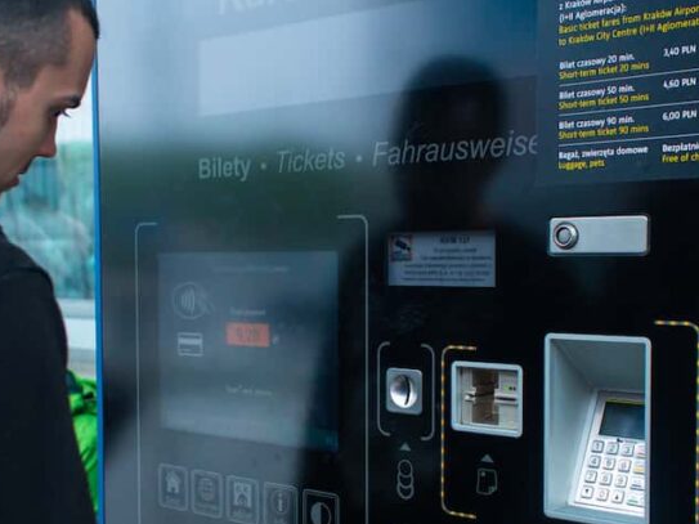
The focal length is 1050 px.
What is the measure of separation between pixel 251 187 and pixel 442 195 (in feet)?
1.41

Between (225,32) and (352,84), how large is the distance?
324 mm

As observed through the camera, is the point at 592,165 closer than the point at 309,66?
Yes

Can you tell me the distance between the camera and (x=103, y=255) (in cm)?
216

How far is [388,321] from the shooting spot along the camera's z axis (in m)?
1.69

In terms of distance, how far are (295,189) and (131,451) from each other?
27.3 inches

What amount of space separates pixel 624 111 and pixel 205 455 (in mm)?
1051

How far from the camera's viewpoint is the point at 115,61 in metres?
2.14

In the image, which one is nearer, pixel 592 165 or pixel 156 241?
pixel 592 165

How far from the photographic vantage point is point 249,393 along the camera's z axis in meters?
1.94

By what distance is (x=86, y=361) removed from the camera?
913 cm

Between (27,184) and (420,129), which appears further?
(27,184)

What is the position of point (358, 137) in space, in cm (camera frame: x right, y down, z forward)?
(2, -20, 174)

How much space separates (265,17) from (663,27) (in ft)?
2.50

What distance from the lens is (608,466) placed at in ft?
4.85

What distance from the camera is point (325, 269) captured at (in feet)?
5.87

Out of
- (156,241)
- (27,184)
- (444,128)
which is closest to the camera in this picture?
(444,128)

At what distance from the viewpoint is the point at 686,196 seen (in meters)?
1.35

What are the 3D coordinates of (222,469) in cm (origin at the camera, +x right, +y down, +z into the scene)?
(-24, 39, 198)

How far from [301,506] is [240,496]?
165mm

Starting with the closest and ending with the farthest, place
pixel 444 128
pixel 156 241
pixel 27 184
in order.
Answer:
pixel 444 128
pixel 156 241
pixel 27 184

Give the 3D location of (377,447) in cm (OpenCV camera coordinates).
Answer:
(5, 30, 170)

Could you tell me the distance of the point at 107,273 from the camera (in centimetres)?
216
